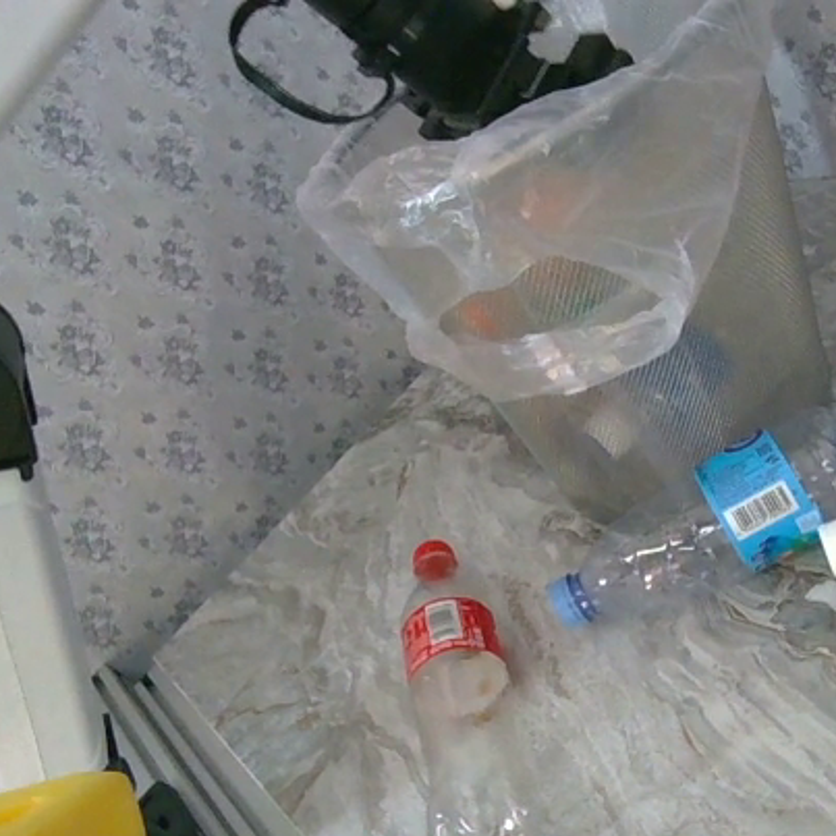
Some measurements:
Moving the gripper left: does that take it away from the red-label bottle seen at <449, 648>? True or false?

false

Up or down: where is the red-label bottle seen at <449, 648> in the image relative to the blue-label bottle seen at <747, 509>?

down

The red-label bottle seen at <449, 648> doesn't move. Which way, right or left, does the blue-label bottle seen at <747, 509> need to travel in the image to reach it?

left

